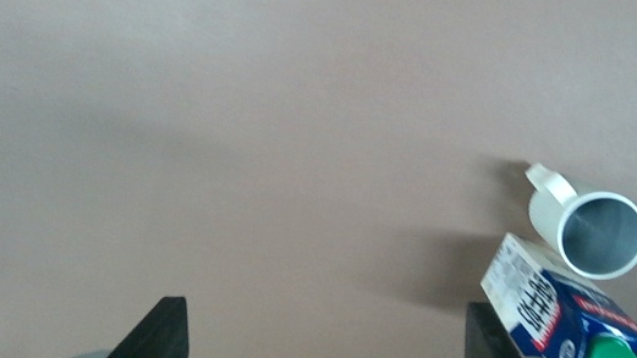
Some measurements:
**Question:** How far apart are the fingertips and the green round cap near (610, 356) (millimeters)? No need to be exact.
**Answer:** around 279 mm

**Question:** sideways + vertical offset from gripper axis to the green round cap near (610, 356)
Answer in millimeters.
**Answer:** 195 mm right and 105 mm down

